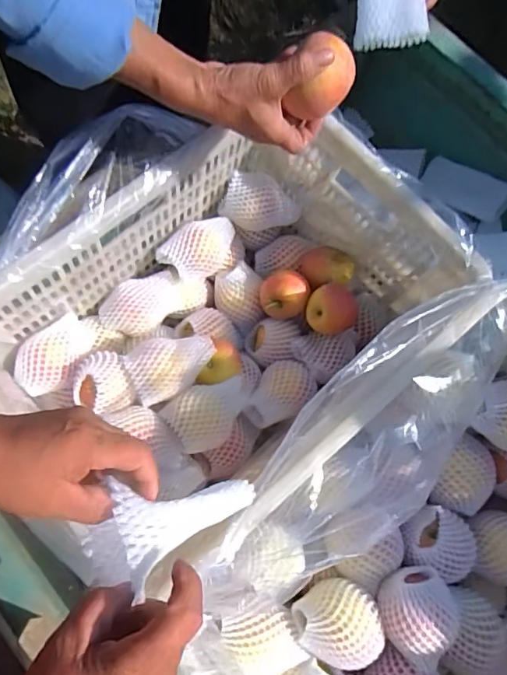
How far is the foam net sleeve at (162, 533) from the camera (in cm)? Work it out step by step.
Endpoints: (105, 485), (253, 485)
Actual span ≈ 10.3 cm
Span in pixels = 253 - 105 = 148 px
Focal length ≈ 510 px
Depth = focal length × actual span / span in pixels = 510 × 10.3 / 148 = 35.5 cm
